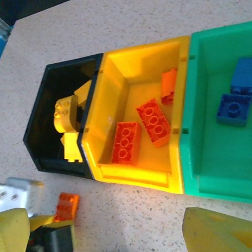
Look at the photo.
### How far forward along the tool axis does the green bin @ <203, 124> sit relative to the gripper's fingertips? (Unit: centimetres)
About 18.6 centimetres.

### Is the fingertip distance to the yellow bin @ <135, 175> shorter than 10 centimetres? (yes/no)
No.

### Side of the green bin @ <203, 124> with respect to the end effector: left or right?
Right, that's it.

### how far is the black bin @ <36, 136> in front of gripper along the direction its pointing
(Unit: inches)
I'd say 10.2 inches.

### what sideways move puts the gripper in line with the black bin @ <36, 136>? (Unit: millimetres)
Estimate: 110 millimetres left.

